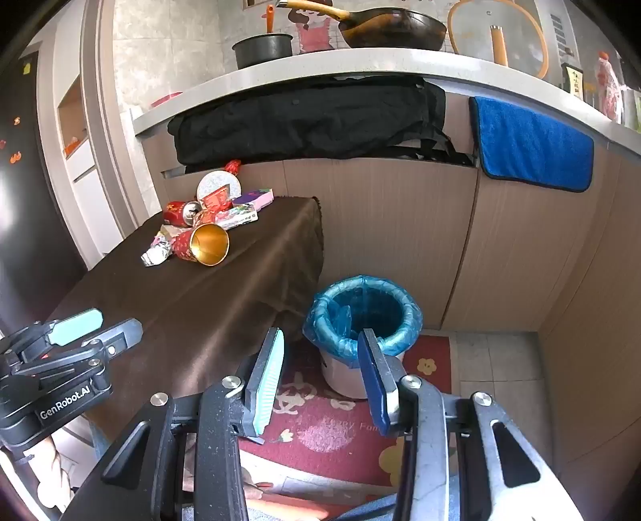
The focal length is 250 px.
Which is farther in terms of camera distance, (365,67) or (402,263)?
(402,263)

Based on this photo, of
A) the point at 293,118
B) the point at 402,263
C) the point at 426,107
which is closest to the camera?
the point at 426,107

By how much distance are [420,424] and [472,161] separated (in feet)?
1.698

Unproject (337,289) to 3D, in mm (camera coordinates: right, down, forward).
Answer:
(44, 44, 612)

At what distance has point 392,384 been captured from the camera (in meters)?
0.074

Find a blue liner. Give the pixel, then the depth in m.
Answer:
(363,315), 0.662 m

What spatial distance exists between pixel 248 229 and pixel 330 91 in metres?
0.317

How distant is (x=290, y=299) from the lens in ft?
1.424

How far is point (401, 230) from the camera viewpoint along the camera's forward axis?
0.542 m

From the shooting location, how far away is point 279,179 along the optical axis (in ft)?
1.785

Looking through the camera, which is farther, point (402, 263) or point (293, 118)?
point (402, 263)

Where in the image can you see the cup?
[202,245]

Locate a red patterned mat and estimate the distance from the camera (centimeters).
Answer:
[333,425], 58.5 centimeters

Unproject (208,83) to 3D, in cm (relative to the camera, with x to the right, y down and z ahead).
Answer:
(-24.9, -42.4, 39.3)

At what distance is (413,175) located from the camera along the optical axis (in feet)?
1.488

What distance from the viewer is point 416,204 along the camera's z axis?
0.492 m

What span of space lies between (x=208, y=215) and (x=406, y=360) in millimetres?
687

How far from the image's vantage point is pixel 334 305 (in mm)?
595

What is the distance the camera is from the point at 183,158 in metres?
0.543

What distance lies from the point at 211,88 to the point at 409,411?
62.8 cm
